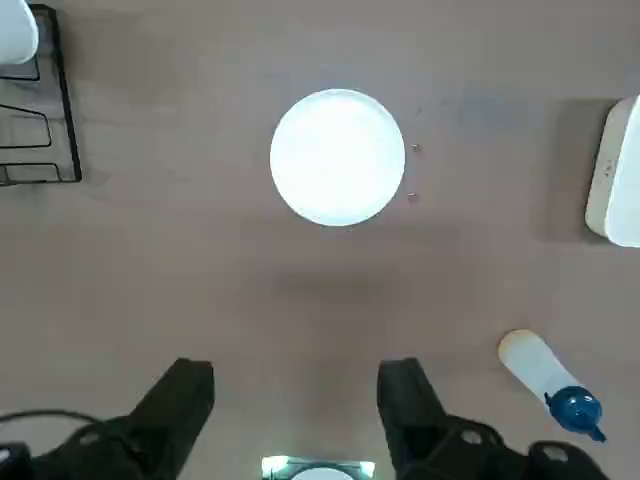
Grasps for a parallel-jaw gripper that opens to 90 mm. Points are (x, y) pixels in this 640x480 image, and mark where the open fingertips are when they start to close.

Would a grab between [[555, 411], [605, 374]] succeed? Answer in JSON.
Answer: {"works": false, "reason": "finger_hits_object"}

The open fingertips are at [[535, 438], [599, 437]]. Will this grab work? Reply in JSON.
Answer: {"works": false, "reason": "slips"}

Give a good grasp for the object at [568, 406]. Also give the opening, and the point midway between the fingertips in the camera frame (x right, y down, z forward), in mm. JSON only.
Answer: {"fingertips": [[547, 423], [598, 388]], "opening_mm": 75, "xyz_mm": [314, 204, 482]}

